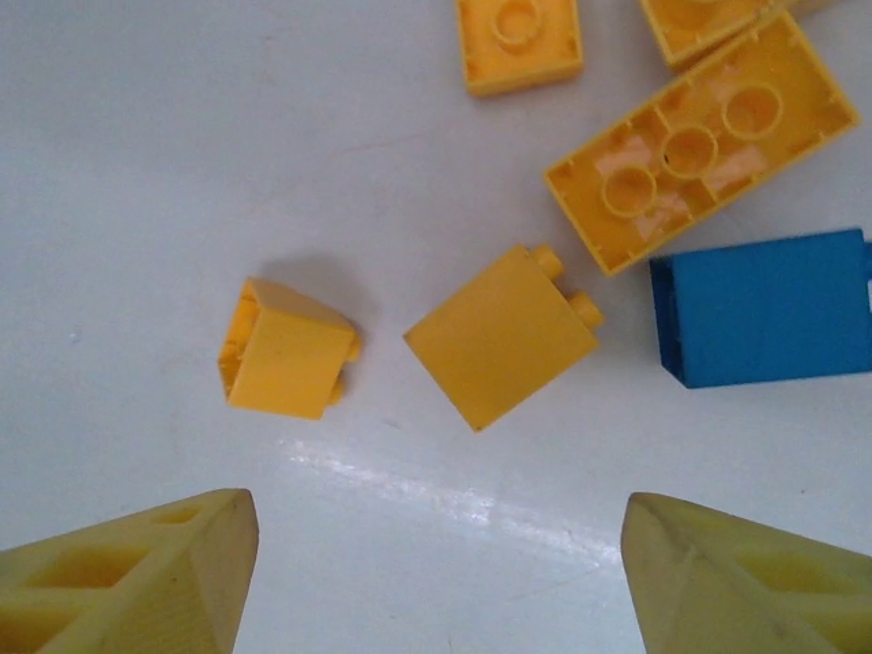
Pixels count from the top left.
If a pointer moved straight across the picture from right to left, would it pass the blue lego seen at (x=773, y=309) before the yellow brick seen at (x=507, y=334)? yes
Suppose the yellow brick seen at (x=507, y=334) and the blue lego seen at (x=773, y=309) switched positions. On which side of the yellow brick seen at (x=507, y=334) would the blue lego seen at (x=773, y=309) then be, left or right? left
